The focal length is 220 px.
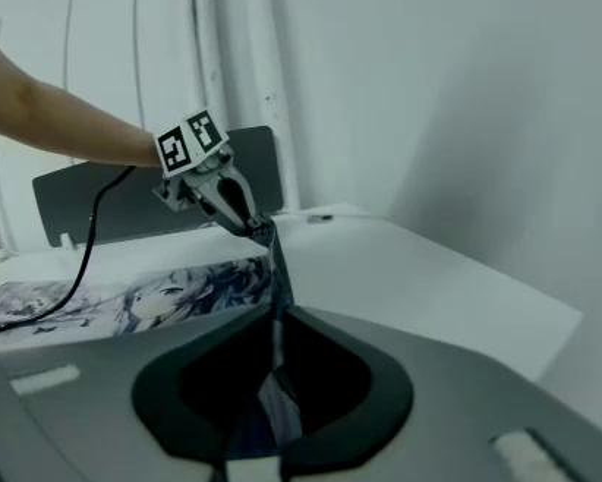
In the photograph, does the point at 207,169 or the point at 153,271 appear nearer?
the point at 207,169

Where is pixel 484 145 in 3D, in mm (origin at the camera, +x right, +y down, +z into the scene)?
(272, -125, 254)

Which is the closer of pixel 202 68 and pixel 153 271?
pixel 153 271

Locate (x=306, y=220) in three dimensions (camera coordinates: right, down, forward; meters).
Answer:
(0.015, -0.051, 0.552)

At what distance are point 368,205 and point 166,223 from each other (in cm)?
57.6

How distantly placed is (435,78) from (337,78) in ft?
1.273

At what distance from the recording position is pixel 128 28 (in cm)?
38.8

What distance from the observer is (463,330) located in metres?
0.188

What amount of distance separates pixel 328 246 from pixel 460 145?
0.921 ft

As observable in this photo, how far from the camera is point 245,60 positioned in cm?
52.5

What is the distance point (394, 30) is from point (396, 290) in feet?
1.611

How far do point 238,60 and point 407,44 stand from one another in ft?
1.640

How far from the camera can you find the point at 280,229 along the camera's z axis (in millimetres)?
513

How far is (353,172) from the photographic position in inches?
24.79

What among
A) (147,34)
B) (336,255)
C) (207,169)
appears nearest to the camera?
(207,169)

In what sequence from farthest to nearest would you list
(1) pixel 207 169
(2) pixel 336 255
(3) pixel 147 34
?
1. (3) pixel 147 34
2. (2) pixel 336 255
3. (1) pixel 207 169

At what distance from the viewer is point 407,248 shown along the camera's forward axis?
35.2cm

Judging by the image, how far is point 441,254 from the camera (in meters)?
0.316

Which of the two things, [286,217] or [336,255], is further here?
[286,217]

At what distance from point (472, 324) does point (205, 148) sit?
14.58 inches

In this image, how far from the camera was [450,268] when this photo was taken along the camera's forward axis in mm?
279

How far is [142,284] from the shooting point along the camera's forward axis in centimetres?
32.2

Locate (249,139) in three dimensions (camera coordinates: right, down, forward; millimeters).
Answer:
(-131, -257, 514)
